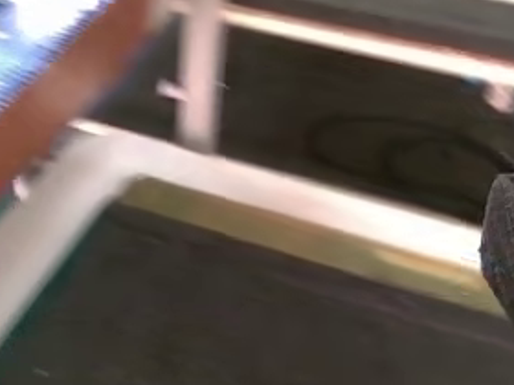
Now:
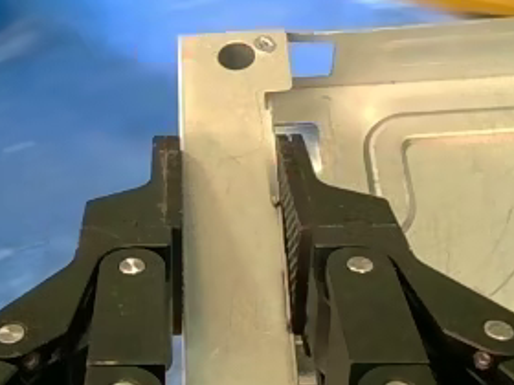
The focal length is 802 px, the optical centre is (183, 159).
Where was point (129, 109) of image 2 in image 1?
out of view
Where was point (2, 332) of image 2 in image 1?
on the gripper
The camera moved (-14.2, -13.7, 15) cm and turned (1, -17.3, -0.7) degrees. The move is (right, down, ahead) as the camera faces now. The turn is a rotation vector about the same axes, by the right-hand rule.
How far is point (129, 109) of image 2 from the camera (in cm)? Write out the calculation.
In image 1: out of view, so can't triangulate
Estimated depth ≈ 45.4 cm
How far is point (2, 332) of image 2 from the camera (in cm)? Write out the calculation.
In image 1: it moves with the camera, so can't triangulate
Estimated depth ≈ 11.0 cm
